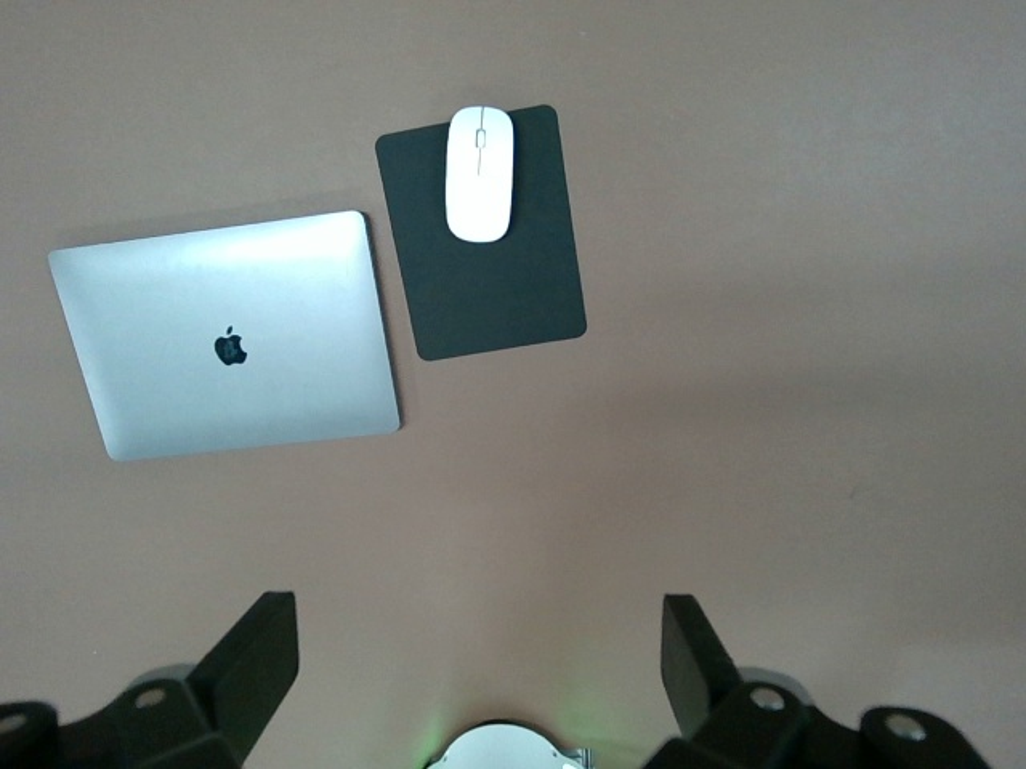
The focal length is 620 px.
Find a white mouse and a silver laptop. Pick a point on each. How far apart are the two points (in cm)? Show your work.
White mouse: at (478, 156), depth ≈ 53.4 cm
Silver laptop: at (233, 337), depth ≈ 59.4 cm
Offset in the image plane ≈ 28.3 cm
Depth offset = 59.4 - 53.4 = 6.0 cm
Total distance = √(offset in the image plane² + depth offset²) = √(28.3² + 6.0²) = 28.9 cm
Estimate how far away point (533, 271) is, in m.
0.580
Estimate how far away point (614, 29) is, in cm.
52.8
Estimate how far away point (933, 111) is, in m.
0.538
